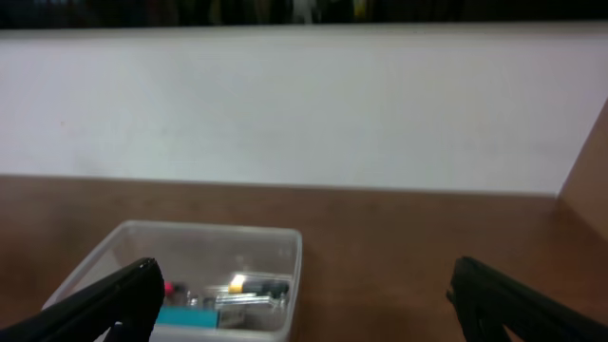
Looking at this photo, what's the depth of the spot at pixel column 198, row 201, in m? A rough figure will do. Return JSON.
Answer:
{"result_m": 0.75}
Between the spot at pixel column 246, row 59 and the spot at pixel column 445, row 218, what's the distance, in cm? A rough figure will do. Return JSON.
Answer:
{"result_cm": 56}
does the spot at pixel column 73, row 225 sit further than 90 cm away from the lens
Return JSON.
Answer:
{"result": false}
